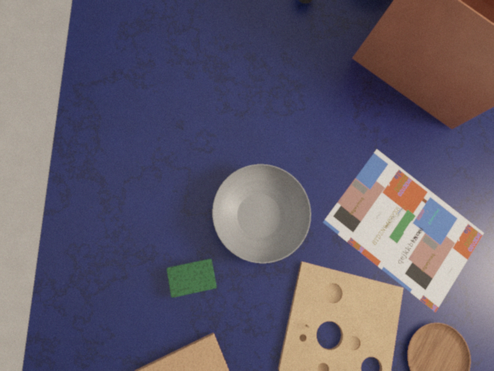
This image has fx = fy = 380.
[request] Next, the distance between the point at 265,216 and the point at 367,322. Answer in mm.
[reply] 294 mm
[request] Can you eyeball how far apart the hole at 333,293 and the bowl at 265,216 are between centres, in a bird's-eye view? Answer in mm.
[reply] 215 mm
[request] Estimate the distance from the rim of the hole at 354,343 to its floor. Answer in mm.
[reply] 6 mm
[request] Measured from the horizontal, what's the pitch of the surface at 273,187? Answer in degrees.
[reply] 27°
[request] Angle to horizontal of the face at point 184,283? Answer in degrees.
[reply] 0°
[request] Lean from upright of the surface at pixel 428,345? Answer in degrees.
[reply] 90°
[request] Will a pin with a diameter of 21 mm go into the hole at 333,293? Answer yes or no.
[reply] yes
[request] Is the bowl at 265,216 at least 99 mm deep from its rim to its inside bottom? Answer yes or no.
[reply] no
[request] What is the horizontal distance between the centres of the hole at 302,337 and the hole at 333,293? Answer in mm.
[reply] 106 mm
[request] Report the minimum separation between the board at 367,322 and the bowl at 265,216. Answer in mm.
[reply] 41 mm
